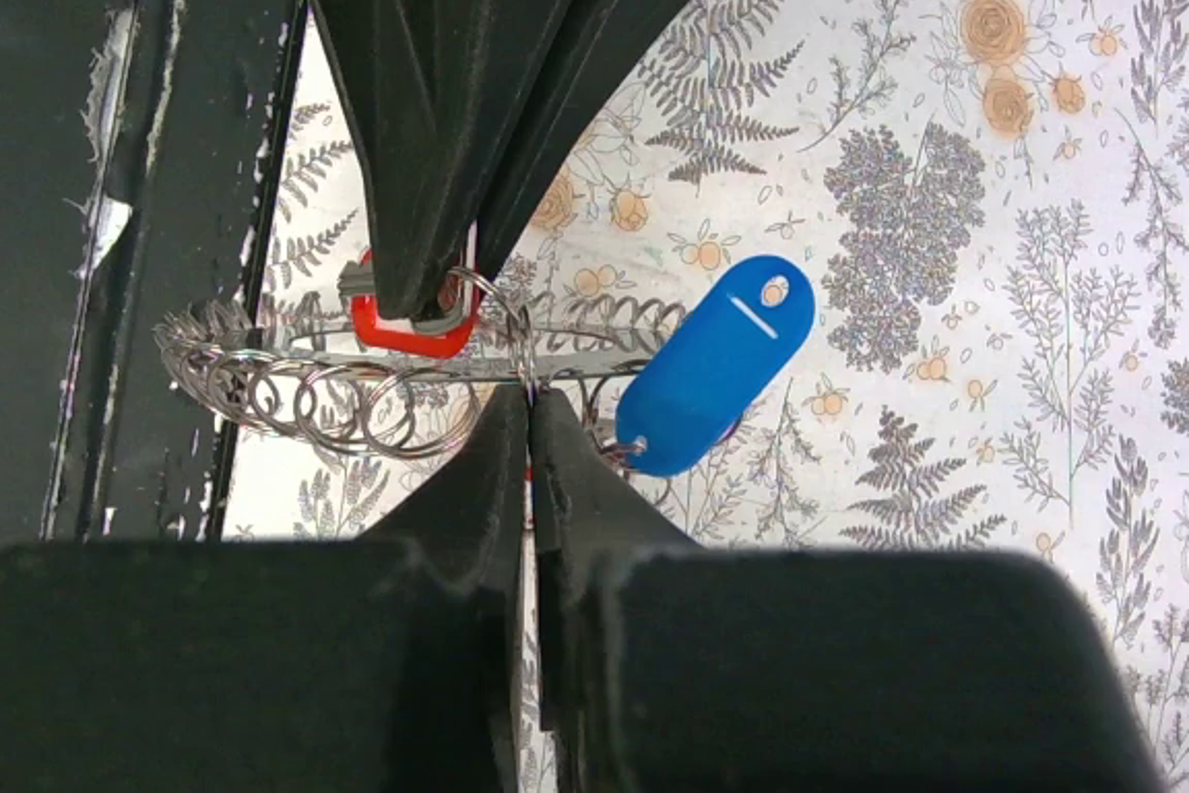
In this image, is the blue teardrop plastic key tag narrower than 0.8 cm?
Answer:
nope
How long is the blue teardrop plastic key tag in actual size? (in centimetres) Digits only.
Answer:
4.7
